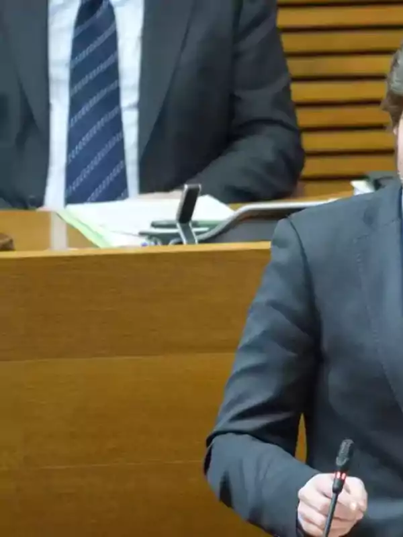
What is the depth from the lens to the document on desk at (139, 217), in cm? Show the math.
Edge pixels: (73, 226), (233, 209)
Real span across the view ~ 23.5 cm
Span in pixels = sqrt((233 - 73)**2 + (226 - 209)**2) = 161 px
Focal length ~ 5460 px
Depth = focal length * real span / span in pixels = 5460 * 23.5 / 161 = 797.0 cm
